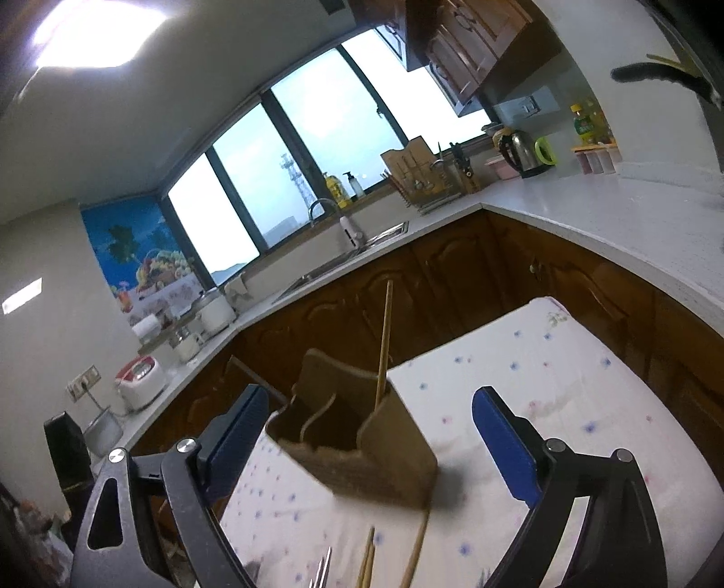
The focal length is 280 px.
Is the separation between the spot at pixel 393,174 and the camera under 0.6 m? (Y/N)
N
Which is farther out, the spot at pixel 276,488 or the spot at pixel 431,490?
I'd go with the spot at pixel 276,488.
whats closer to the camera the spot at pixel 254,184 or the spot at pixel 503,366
The closer one is the spot at pixel 503,366.
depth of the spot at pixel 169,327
1.54 m or so.
